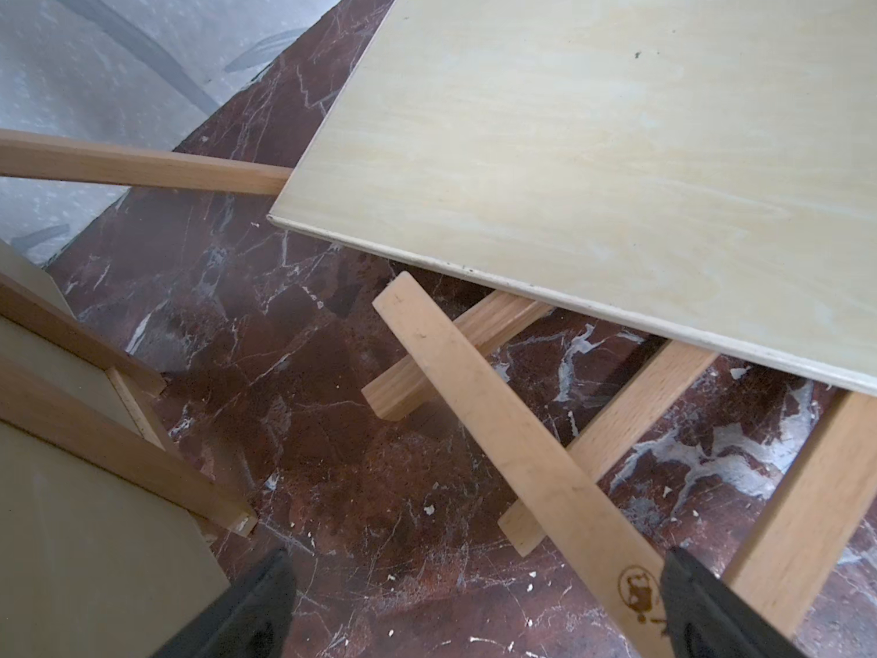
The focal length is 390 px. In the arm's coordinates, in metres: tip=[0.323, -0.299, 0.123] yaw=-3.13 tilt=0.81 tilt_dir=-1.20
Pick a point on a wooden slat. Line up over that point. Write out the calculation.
Wooden slat: at (39, 156)
Going straight down, the gripper lands at: (555, 515)
Error right in the image ≈ -0.184 m
Error up in the image ≈ 0.140 m
Image right, in the arm's axes = (cos(yaw), sin(yaw)) = (cos(-3.13), sin(-3.13)) = (-1.000, -0.012)
Image up, in the arm's axes = (-sin(yaw), cos(yaw)) = (0.012, -1.000)
Move = error right × image right + error up × image up = -0.184 × (-1.000, -0.012) + 0.140 × (0.012, -1.000) = (0.186, -0.138) m
Target = tip + move = (0.323, -0.299) + (0.186, -0.138) = (0.509, -0.437) m
Distance to move = √(0.186² + (-0.138)²) = 0.232 m
Lined up to begin with (within 0.02 m)? 0.232 ≥ 0.02, so no
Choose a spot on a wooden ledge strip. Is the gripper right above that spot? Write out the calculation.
Wooden ledge strip: at (504, 313)
Going straight down, the gripper lands at: (555, 515)
Error right in the image ≈ -0.013 m
Error up in the image ≈ 0.088 m
Image right, in the arm's axes = (cos(yaw), sin(yaw)) = (cos(-3.13), sin(-3.13)) = (-1.000, -0.012)
Image up, in the arm's axes = (-sin(yaw), cos(yaw)) = (0.012, -1.000)
Move = error right × image right + error up × image up = -0.013 × (-1.000, -0.012) + 0.088 × (0.012, -1.000) = (0.014, -0.088) m
Target = tip + move = (0.323, -0.299) + (0.014, -0.088) = (0.337, -0.387) m
Distance to move = √(0.014² + (-0.088)²) = 0.089 m
Lined up (within 0.02 m)? 0.089 ≥ 0.02, so no
